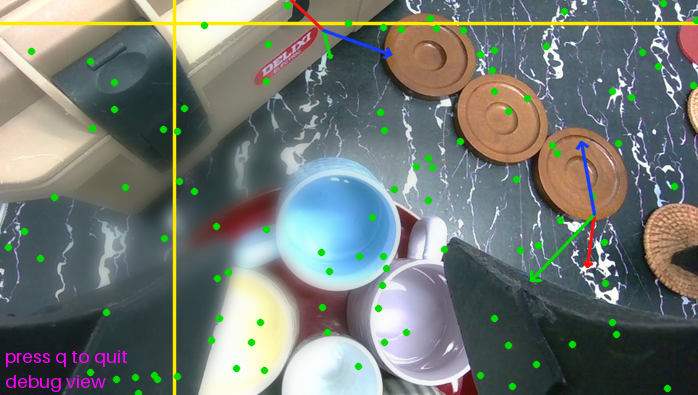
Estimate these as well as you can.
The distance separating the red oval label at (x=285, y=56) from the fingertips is 8.9 in.
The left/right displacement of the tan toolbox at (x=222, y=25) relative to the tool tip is 2.5 in left.
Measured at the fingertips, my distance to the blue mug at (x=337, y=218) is 6.9 in.
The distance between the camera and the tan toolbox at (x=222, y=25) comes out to 7.6 in.
